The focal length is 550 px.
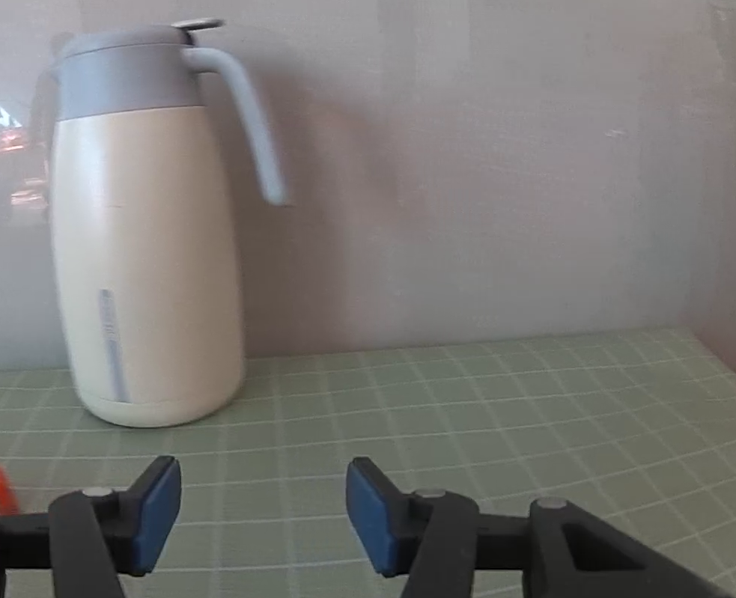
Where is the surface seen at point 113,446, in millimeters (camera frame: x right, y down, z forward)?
(-160, 94, 321)

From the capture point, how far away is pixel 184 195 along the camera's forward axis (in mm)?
318

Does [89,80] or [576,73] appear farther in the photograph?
[576,73]

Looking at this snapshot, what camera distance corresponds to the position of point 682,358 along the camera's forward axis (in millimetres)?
468

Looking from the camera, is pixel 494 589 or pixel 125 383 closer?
pixel 494 589

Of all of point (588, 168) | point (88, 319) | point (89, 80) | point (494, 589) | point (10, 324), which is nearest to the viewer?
point (494, 589)

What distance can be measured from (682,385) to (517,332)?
16.7cm

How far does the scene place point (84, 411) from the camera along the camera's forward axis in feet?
1.175

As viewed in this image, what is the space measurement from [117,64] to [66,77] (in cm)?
4.3

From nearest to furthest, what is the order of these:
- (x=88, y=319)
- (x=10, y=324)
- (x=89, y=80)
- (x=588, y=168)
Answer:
(x=89, y=80) → (x=88, y=319) → (x=10, y=324) → (x=588, y=168)

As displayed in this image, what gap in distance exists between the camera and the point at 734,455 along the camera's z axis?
0.316 meters

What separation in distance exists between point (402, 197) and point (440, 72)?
0.112 metres

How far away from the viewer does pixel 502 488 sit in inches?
11.76

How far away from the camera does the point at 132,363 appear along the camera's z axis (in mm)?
322

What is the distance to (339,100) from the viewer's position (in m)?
0.431

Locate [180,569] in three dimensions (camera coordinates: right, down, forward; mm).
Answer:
(-84, 127, 228)

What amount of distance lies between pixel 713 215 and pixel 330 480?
503 mm

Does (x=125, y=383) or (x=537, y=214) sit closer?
(x=125, y=383)

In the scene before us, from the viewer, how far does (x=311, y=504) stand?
284 millimetres

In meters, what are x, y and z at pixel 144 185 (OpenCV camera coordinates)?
(-0.128, -0.068, 0.305)

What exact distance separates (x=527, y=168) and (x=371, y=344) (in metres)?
0.210

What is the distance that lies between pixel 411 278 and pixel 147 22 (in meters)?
0.308

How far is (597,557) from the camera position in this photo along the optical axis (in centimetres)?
7.7
